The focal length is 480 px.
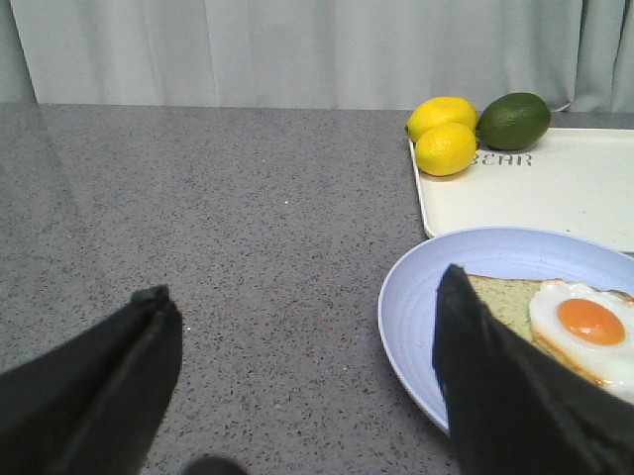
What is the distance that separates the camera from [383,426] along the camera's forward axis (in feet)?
0.966

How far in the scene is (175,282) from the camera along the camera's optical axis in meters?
0.408

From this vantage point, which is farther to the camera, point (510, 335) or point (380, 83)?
point (380, 83)

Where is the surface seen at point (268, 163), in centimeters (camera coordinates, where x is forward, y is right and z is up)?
(59.4, -6.0, 6.3)

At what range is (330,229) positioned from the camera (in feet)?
1.547

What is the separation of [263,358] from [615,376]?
0.712ft

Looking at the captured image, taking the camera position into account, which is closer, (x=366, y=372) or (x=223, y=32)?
(x=366, y=372)

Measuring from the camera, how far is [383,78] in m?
0.721

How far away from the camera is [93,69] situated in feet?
2.418

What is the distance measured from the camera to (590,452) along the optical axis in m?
0.064

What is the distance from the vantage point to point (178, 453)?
28.1cm

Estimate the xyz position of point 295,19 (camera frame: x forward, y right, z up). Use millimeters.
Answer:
(680, -31, 274)

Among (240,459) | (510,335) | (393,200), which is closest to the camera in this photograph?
(510,335)

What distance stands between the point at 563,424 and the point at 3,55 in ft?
2.894

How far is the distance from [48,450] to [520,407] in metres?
0.070

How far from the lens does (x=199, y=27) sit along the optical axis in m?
0.689

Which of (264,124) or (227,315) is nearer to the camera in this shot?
(227,315)

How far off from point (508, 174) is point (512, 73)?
0.225m

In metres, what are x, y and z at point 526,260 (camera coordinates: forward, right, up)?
(0.408, 0.174, -0.038)

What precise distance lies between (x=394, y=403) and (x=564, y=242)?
0.674ft

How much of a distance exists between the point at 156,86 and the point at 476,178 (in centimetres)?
49.2

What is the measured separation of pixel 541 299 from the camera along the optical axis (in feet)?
1.107

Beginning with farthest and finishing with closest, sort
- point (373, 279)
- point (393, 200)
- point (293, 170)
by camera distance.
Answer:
point (293, 170), point (393, 200), point (373, 279)
